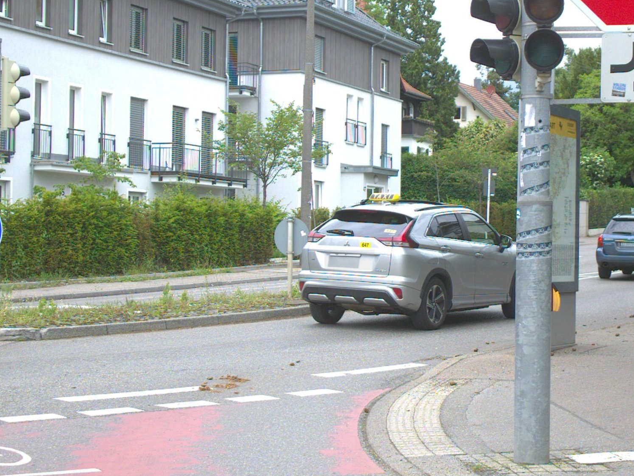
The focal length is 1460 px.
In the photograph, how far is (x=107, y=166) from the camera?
39.5 meters

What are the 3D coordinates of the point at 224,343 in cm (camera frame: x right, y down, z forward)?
(-106, 120, 1677)

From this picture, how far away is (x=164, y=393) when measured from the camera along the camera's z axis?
486 inches

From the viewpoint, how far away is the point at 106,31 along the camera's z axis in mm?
45606

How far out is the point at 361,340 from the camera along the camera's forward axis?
1768cm

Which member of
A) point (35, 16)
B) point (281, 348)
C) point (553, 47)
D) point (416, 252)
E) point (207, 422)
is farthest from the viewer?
point (35, 16)

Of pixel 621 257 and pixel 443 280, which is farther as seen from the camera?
pixel 621 257

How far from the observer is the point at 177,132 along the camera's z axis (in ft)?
163

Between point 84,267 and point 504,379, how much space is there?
21.2m

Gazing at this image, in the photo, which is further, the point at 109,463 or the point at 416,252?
the point at 416,252

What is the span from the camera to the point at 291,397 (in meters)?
12.3

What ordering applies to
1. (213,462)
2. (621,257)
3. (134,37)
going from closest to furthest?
(213,462) → (621,257) → (134,37)

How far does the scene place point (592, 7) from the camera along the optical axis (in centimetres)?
887

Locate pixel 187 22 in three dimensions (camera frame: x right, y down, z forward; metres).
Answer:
(-4.51, -7.47, 50.87)

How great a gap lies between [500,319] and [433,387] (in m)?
7.92

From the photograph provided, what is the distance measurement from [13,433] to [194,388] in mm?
2858

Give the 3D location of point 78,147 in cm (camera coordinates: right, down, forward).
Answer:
(-722, -271, 4417)

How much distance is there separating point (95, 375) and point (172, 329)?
15.6 feet

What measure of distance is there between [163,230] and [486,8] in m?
27.2

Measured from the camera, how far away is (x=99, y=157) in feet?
131

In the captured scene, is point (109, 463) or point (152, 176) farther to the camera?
point (152, 176)

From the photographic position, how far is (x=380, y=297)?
17.9m

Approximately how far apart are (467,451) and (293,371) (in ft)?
15.7
